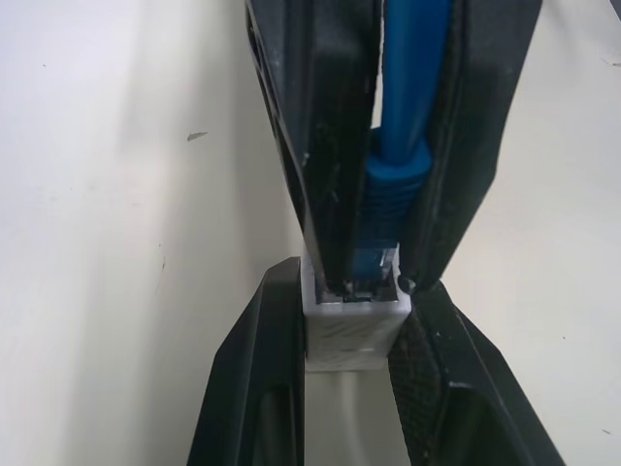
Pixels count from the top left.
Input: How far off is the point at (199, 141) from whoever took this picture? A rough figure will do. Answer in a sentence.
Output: It's roughly 13 cm from the lens.
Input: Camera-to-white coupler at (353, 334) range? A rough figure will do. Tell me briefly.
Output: About 8 cm from the camera.
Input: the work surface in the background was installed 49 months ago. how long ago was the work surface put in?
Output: 49 months ago
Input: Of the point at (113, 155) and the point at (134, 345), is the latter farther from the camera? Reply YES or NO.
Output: NO
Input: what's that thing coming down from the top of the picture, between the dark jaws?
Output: it's a blue cable with a plug on its end.
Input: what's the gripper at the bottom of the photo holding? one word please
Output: coupler
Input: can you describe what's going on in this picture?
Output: black gripper fingers at the bottom hold a small whitish block-shaped coupler over a pale, slightly marked surface. another pair of dark jaws comes in from the top around a blue cable, with its plug end at the coupler.
